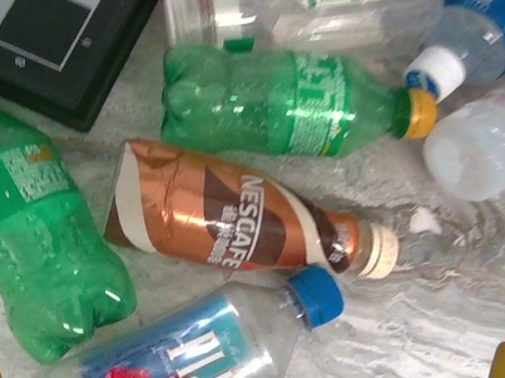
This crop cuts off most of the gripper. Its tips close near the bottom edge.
Compute the distance between the fingertips and the brown Nescafe bottle at [229, 219]. -> Approximately 15.2cm.
